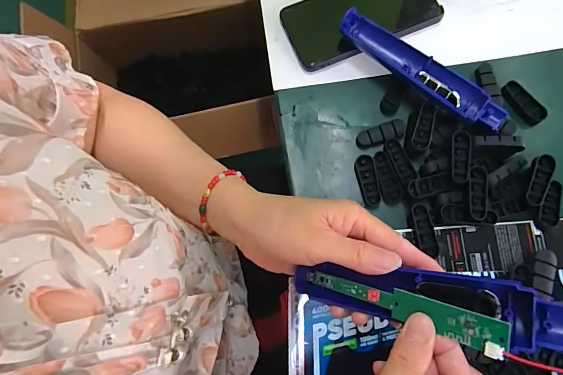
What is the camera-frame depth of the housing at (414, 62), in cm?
34.2
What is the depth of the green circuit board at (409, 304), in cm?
23.6
